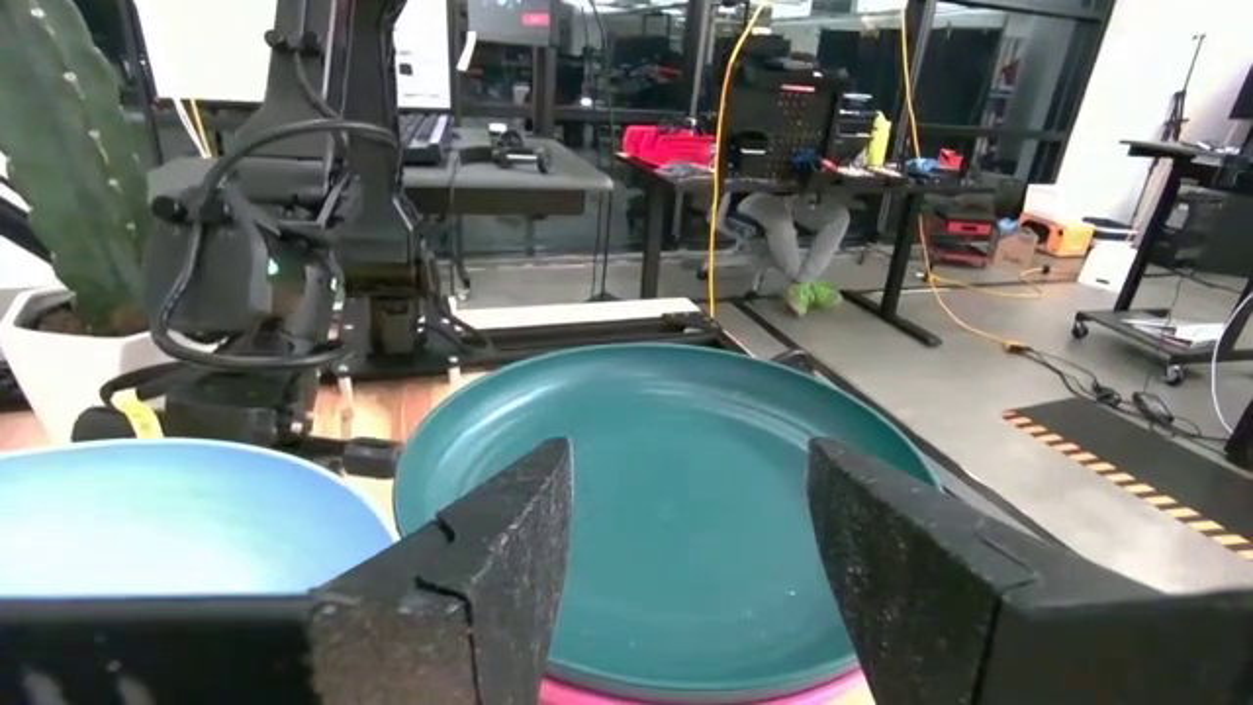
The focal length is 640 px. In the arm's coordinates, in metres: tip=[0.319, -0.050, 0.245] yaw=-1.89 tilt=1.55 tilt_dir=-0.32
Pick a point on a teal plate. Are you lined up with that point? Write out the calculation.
Teal plate: pixel (697, 619)
Where the gripper would land if it went straight down: below the picture
Gap right in the picture ~ 0.014 m
Gap up in the picture ~ 0.065 m
Picture right, in the arm's axes = (cos(yaw), sin(yaw)) = (cos(-1.89), sin(-1.89)) = (-0.314, -0.949)
Picture up, in the arm's axes = (-sin(yaw), cos(yaw)) = (0.949, -0.314)
Move = gap right * picture right + gap up * picture up = 0.014 * (-0.314, -0.949) + 0.065 * (0.949, -0.314) = (0.057, -0.034) m
Goal = tip + move = (0.319, -0.050) + (0.057, -0.034) = (0.376, -0.084) m
Distance to move = sqrt(0.057**2 + (-0.034)**2) = 0.066 m
Lined up (within 0.02 m)? 0.066 >= 0.02, so no
